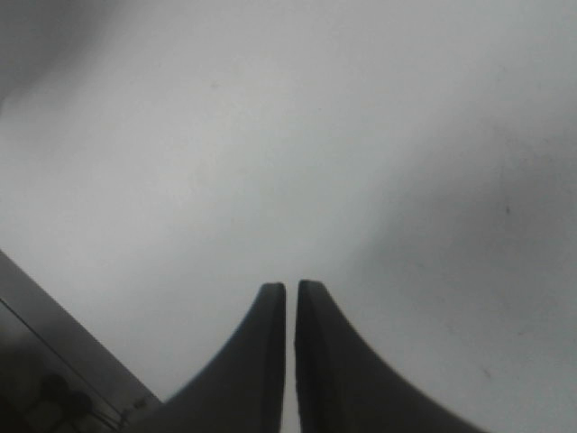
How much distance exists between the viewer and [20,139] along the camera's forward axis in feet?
0.800

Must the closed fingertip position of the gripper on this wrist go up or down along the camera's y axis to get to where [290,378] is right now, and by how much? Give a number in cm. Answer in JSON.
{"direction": "down", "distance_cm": 6.2}

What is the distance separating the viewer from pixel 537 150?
0.207m

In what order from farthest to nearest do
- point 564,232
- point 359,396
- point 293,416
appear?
1. point 293,416
2. point 564,232
3. point 359,396

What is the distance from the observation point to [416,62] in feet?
0.688

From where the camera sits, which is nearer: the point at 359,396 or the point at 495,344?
the point at 359,396

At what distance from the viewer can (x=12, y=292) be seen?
0.255 meters

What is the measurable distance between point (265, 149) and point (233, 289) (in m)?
0.075

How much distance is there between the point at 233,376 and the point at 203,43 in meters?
0.186

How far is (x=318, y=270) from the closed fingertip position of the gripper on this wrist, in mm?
108

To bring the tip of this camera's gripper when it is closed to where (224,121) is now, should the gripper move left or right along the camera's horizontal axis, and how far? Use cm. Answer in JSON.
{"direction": "left", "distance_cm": 3.2}

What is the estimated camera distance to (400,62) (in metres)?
0.211

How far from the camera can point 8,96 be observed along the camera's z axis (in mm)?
242

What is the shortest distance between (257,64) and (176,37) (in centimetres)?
4.3

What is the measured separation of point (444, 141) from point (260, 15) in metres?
0.106

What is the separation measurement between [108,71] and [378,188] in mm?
149

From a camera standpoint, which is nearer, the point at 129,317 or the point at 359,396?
the point at 359,396

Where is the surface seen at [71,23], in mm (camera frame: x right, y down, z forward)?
(-111, -90, 233)

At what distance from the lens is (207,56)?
224mm

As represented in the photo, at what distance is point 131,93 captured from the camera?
0.232 meters

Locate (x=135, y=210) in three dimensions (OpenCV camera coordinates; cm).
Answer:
(-8.1, 0.6, 23.9)

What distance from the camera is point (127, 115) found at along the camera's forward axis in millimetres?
234

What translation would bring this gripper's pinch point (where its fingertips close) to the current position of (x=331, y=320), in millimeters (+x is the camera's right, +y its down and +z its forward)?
(9, -6, -26)

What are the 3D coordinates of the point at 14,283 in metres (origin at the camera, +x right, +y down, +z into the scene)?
(-0.153, 0.047, 0.254)

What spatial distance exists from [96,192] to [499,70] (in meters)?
0.208

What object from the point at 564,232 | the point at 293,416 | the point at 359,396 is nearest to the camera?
the point at 359,396

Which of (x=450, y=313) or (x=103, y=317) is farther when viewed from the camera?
(x=103, y=317)
